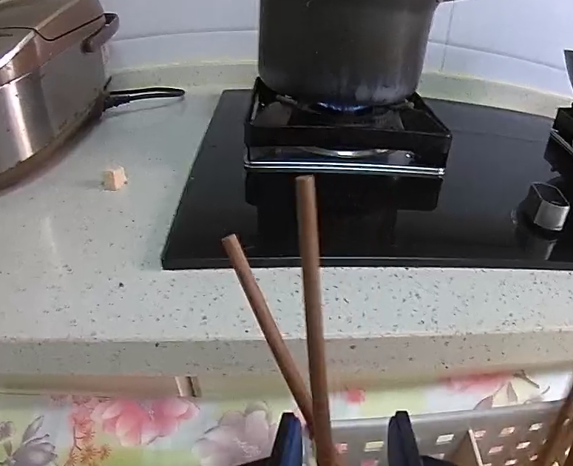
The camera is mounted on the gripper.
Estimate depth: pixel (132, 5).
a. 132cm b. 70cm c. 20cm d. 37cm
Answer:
b
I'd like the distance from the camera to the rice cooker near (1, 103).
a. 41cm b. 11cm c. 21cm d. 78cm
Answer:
a
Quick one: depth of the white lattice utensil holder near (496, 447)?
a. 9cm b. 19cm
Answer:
b
